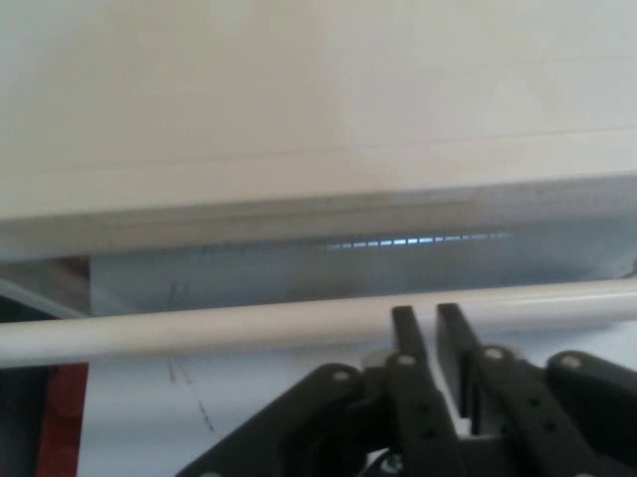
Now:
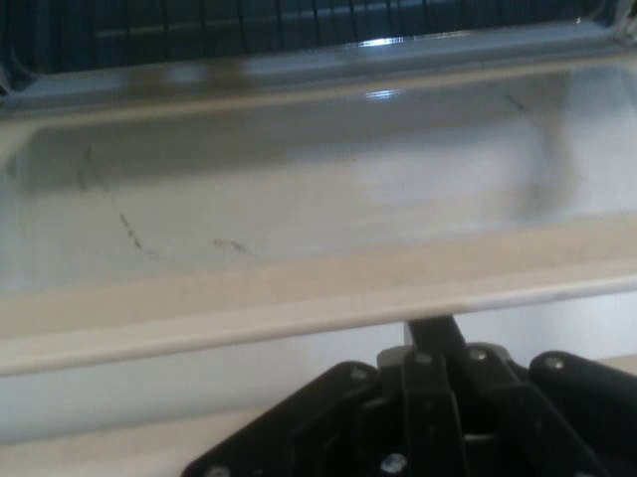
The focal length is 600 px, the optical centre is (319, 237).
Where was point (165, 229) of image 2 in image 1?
[231, 415]
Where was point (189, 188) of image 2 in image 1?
[249, 383]
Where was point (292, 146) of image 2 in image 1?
[326, 352]
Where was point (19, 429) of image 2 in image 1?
out of view
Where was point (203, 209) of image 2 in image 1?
[259, 400]
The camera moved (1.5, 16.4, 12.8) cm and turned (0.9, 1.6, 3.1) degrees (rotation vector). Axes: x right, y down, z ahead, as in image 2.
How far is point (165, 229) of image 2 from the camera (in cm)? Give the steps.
Match in image 1: (231, 415)
Lens distortion: small
Without the rotation = (231, 415) rotated by (-0.9, -1.6, -3.1) degrees = (223, 431)
Shift in y = 431 − 229 = 202 px
Pixels from centre = 431 − 237 = 194 px
Depth = (focal length × move down − pixels from centre × move ahead) ÷ shift = (600 × 16.4 − 194 × 12.8) ÷ 202 = (9840 − 2483.2) ÷ 202 = 7356.8 ÷ 202 = 36.4 cm
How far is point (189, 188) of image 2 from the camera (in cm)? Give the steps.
Match in image 1: (249, 383)
Lens distortion: small
Without the rotation = (249, 383) rotated by (-0.9, -1.6, -3.1) degrees = (240, 398)
Shift in y = 398 − 188 = 210 px
Pixels from centre = 398 − 237 = 161 px
Depth = (focal length × move down − pixels from centre × move ahead) ÷ shift = (600 × 16.4 − 161 × 12.8) ÷ 210 = (9840 − 2060.8) ÷ 210 = 7779.2 ÷ 210 = 37.0 cm
